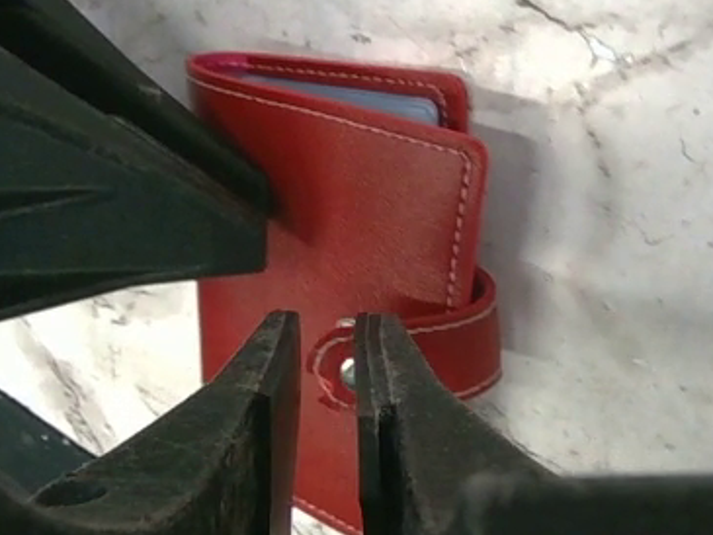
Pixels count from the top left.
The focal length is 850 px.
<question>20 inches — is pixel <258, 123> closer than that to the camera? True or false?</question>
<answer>true</answer>
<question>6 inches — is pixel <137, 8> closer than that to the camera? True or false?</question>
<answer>false</answer>
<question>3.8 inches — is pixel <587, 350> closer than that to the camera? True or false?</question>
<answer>false</answer>
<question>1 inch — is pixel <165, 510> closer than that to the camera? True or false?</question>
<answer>false</answer>
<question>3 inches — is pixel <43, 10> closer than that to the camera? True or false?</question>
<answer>false</answer>
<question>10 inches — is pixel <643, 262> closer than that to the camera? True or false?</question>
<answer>true</answer>
